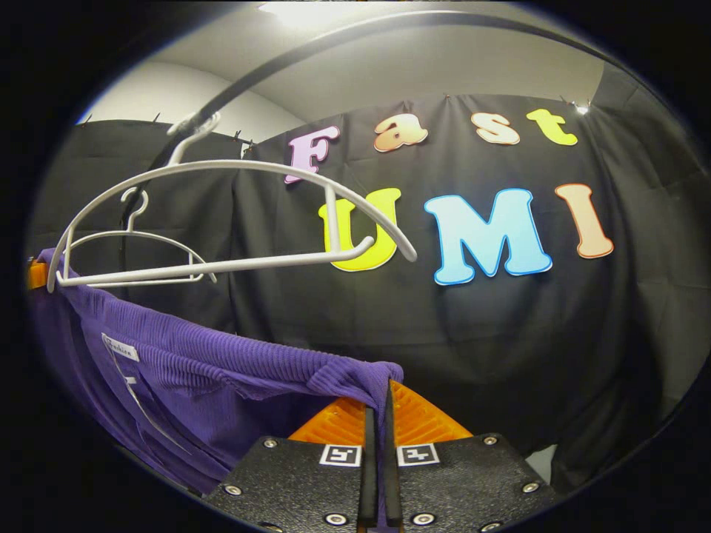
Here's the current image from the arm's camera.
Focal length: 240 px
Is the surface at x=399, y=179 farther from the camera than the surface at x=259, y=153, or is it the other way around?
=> The surface at x=259, y=153
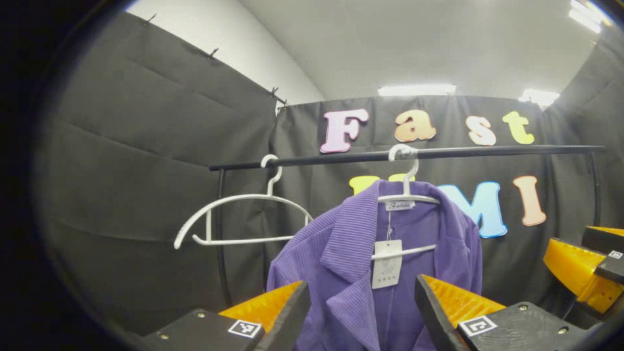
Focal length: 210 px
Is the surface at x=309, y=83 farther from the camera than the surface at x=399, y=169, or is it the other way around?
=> The surface at x=309, y=83
